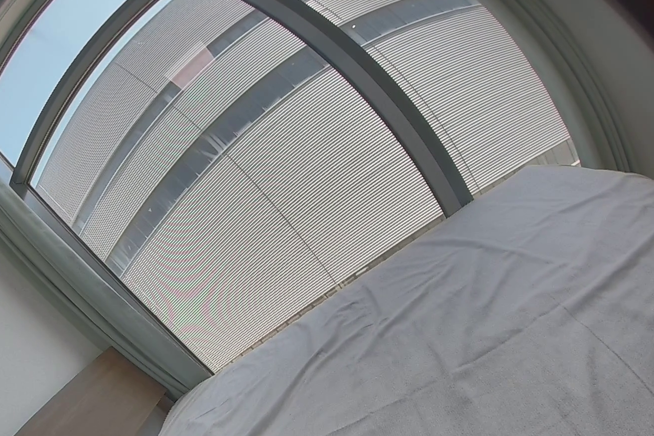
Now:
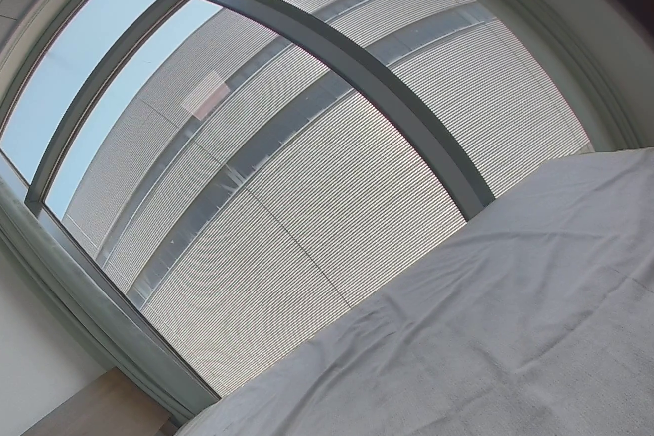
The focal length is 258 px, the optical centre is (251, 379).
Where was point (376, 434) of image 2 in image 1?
[354, 409]
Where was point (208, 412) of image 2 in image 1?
[204, 387]
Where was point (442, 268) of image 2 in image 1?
[416, 267]
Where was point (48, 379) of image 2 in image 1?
[47, 364]
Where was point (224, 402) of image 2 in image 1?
[218, 378]
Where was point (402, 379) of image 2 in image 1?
[374, 367]
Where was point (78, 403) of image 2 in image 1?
[80, 384]
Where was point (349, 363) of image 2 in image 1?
[334, 348]
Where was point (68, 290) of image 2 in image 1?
[62, 274]
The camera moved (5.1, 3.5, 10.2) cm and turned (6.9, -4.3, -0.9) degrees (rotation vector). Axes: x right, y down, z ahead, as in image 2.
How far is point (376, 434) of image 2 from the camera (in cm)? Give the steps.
Match in image 1: (354, 409)
Lens distortion: too large to triangulate
Estimated depth ≈ 29.6 cm
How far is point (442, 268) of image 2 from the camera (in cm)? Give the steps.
Match in image 1: (416, 267)
Lens distortion: too large to triangulate
Estimated depth ≈ 49.9 cm
